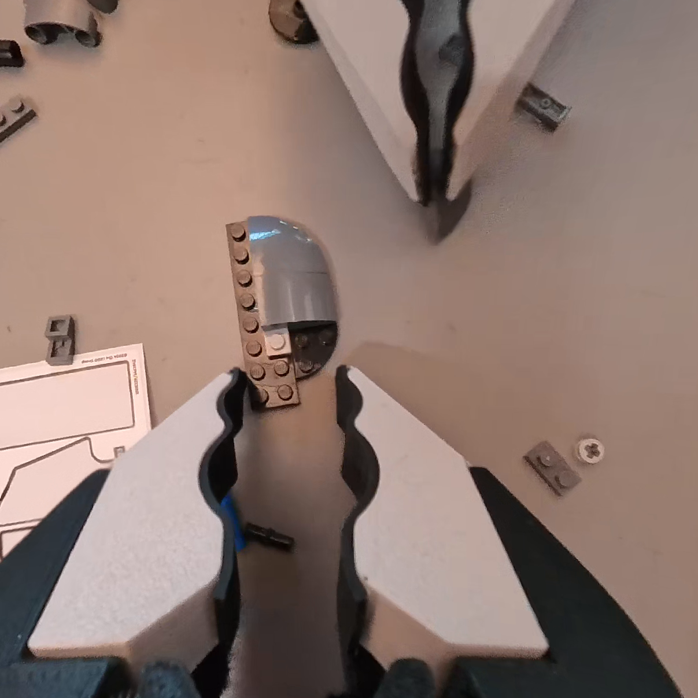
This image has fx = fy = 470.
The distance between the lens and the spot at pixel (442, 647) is 59 millimeters.
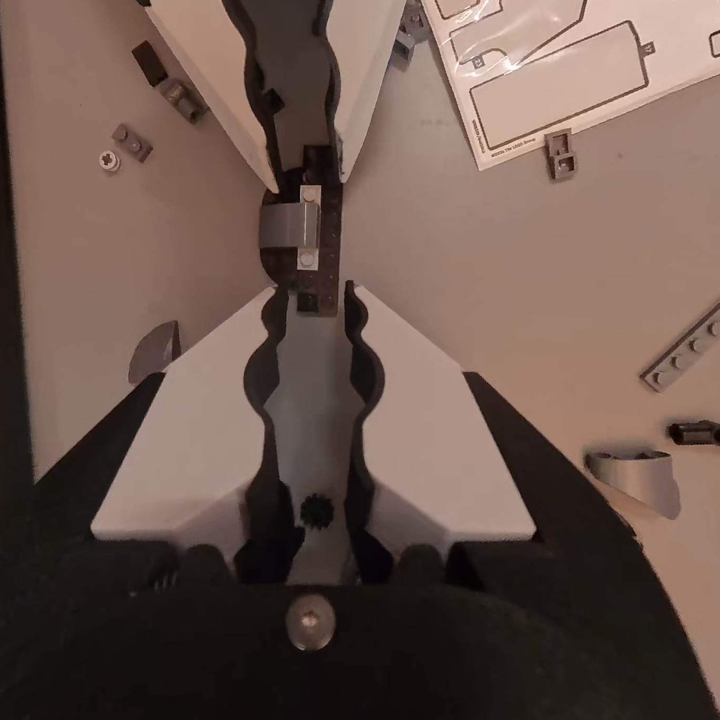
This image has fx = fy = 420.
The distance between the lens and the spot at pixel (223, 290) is 167 millimeters.
